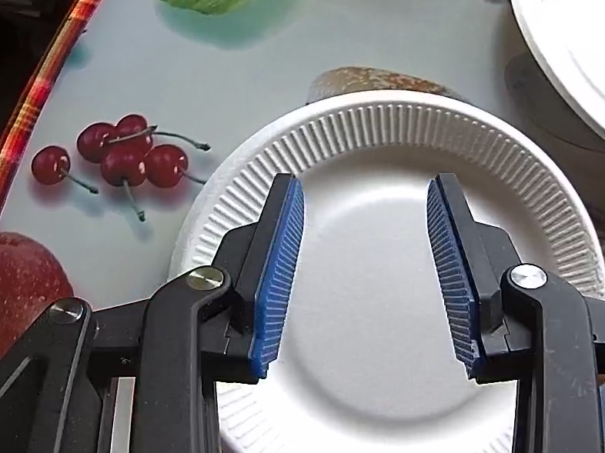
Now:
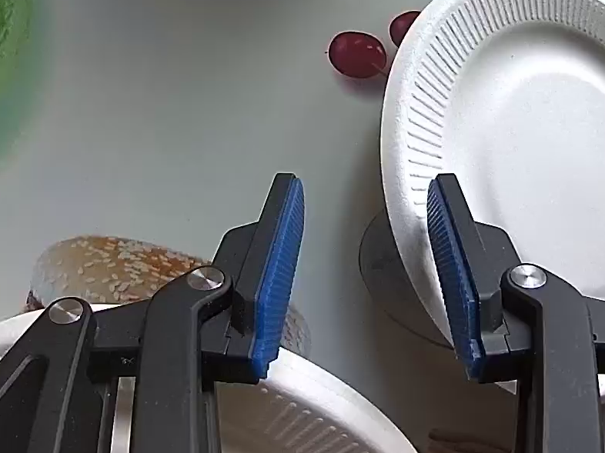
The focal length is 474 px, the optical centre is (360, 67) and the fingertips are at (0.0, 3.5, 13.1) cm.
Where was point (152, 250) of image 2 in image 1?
[390, 74]
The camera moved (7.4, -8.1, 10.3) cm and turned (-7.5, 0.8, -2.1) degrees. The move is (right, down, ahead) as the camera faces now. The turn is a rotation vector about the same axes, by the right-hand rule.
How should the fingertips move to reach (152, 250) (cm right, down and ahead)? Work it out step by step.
Same point in image 1: (390, 74)
Lens distortion: too large to triangulate
Depth ≈ 12.5 cm
Right of the camera ≈ -6.3 cm
Down from the camera ≈ 5.5 cm
From the fingertips = (right, down, depth) - fingertips = (-6.3, 5.5, 12.5) - (0.0, 3.5, 13.1) = (-6.3, 2.0, -0.6) cm
Is that point where the fingertips would close? no
